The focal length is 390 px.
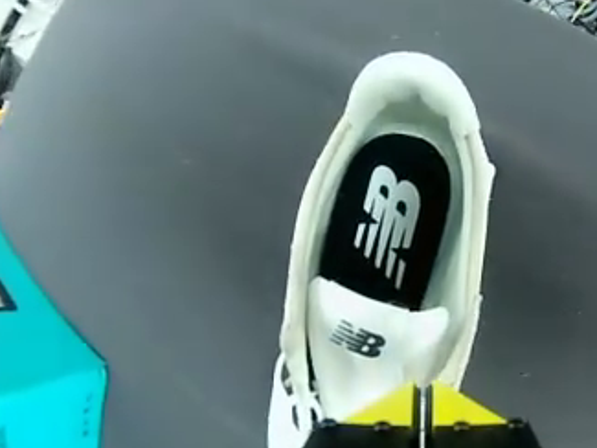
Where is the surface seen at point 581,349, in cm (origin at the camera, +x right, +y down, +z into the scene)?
(17.5, 8.1, 18.8)

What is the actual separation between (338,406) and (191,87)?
26.6 cm

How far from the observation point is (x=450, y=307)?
0.135 meters

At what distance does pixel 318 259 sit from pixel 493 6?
0.231 m

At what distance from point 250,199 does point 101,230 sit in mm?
156

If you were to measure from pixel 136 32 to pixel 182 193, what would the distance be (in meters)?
0.198

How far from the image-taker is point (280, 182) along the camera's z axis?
0.264 meters

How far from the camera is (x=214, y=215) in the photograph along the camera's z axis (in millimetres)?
278

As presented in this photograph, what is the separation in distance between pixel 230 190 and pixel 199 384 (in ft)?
0.474

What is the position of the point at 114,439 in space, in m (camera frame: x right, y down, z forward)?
(-0.194, 0.193, 0.301)

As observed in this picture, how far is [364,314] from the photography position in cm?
13.5

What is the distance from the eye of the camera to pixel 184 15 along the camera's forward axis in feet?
1.052

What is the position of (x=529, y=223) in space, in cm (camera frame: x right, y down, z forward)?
(14.1, -0.2, 20.8)

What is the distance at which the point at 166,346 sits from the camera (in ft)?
0.929

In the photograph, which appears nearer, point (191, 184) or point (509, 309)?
point (509, 309)

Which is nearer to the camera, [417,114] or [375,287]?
[417,114]

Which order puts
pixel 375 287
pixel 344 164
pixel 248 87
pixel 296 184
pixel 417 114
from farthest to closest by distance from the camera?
pixel 248 87
pixel 296 184
pixel 375 287
pixel 344 164
pixel 417 114

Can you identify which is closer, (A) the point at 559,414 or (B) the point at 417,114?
(B) the point at 417,114

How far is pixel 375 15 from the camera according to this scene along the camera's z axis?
0.849 feet

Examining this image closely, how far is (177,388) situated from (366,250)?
194 mm

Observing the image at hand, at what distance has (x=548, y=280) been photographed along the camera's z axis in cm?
20.1

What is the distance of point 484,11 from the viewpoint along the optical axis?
9.19 inches

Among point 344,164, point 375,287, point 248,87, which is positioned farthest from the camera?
point 248,87
